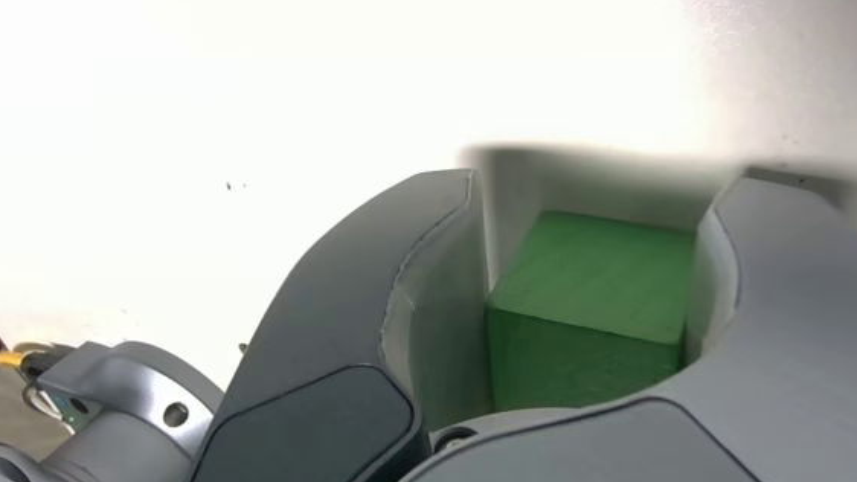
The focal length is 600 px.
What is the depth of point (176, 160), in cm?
20.6
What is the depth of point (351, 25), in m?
0.148
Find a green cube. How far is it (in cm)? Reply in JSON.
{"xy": [598, 305], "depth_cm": 11.9}
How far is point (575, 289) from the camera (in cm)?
12.4
